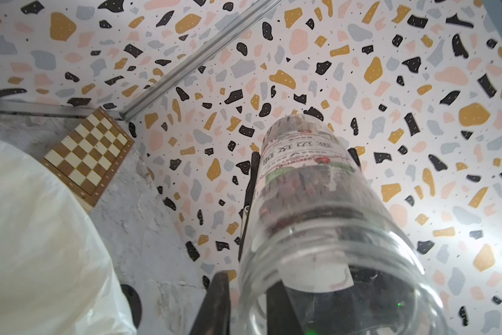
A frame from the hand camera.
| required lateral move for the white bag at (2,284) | Left |
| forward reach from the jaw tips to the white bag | 5 centimeters |
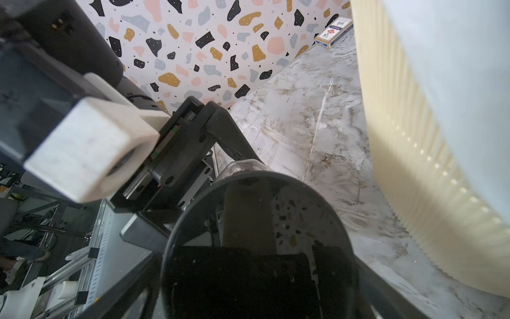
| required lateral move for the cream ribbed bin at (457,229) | Right |
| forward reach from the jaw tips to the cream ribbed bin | 3 centimeters |
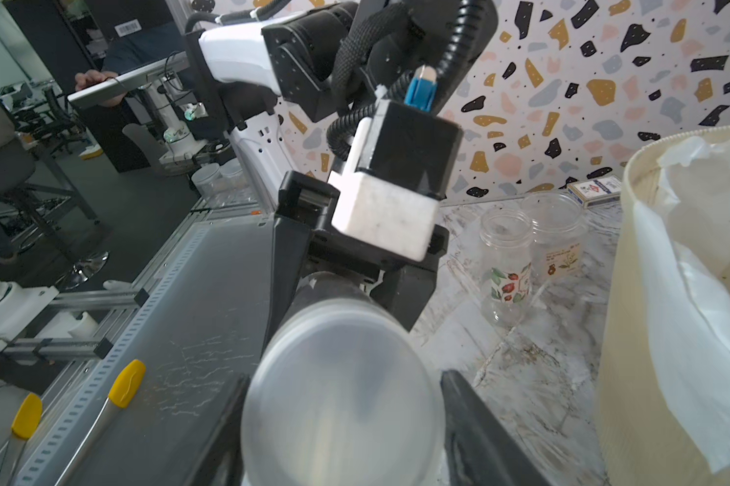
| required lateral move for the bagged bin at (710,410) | Right |
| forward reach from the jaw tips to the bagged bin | 3 centimeters |
